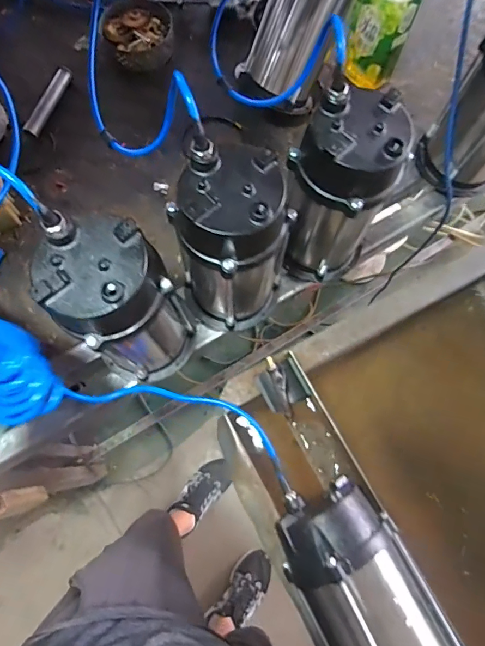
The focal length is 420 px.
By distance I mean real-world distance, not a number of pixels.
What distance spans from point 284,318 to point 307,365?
84.2 cm

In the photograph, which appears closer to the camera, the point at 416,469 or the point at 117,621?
the point at 117,621

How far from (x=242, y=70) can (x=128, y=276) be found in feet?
1.623

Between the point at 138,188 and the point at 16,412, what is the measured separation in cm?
44.1

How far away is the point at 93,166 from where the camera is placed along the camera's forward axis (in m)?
0.730

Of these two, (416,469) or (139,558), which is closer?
(139,558)

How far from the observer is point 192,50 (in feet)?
2.613

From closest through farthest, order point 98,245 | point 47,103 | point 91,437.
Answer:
point 98,245 < point 47,103 < point 91,437

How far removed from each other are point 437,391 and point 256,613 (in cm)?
84.8

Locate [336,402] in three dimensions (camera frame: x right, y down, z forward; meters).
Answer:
(0.184, 0.157, 0.828)

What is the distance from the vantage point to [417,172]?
724mm

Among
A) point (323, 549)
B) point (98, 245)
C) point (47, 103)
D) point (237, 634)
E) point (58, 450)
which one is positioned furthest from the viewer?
point (58, 450)

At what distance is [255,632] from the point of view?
843 mm

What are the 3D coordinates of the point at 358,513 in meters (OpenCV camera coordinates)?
(0.129, 0.212, 0.469)

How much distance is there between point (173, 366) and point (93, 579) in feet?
0.943

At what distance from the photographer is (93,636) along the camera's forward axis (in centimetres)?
43.3

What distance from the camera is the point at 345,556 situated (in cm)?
44.5

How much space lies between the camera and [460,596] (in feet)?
2.293

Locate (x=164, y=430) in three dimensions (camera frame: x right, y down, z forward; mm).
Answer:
(-244, 336, 1323)

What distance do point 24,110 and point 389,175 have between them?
2.048 ft

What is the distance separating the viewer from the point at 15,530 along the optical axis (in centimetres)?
125.3

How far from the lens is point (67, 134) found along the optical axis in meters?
0.739

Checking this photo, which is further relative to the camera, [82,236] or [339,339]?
[339,339]
